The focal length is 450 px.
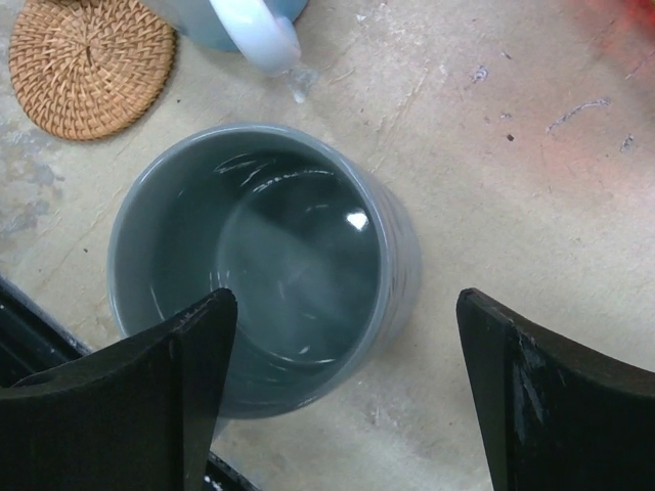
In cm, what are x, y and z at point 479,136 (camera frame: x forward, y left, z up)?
(19.9, -6.9, 4.9)

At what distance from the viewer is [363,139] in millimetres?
212

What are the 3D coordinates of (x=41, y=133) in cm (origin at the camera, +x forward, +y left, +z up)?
(25.6, 15.9, 6.2)

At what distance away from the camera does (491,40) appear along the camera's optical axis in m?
0.199

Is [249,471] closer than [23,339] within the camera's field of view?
Yes

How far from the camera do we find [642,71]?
0.602 feet

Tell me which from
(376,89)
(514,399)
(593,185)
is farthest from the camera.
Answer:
(376,89)

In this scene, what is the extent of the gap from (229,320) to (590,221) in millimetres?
156

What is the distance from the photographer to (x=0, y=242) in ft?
0.852

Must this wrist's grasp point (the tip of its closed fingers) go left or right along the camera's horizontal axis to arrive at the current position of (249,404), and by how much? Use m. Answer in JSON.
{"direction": "left", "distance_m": 0.030}

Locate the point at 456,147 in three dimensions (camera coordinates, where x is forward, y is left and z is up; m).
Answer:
(0.201, -0.059, 0.045)

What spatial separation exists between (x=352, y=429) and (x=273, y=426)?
3.9 centimetres

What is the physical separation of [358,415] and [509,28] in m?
0.192

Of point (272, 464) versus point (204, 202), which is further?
point (272, 464)

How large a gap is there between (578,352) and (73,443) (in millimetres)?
92

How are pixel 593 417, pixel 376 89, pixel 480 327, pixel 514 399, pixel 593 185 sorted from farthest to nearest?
pixel 376 89 > pixel 593 185 > pixel 480 327 > pixel 514 399 > pixel 593 417

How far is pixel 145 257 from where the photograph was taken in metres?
0.145

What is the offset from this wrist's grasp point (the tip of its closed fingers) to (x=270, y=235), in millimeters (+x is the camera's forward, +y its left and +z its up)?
(45, 31, 22)

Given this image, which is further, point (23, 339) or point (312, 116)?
point (23, 339)

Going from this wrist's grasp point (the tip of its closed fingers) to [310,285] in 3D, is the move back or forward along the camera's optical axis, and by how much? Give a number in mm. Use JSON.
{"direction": "forward", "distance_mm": 48}

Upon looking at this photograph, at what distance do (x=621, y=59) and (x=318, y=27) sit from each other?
5.45 inches

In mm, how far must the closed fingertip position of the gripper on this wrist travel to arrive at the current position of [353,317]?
43

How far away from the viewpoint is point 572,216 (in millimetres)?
188

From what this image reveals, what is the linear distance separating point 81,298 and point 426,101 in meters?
0.207

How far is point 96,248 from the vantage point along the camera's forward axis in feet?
0.803

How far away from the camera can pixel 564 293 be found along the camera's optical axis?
188 mm

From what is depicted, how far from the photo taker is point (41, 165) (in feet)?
0.836
